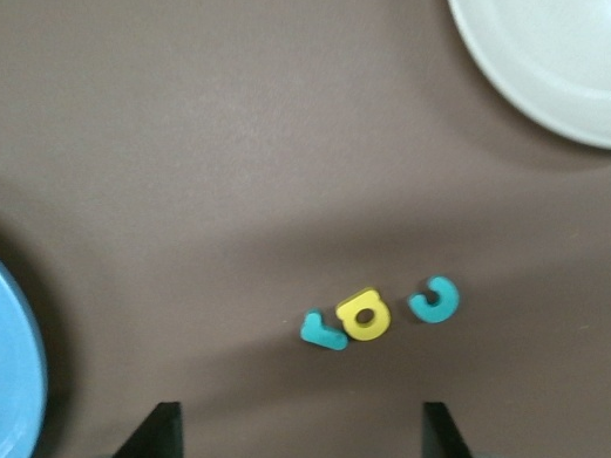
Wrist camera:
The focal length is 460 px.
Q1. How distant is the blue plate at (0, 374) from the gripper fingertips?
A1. 186 millimeters.

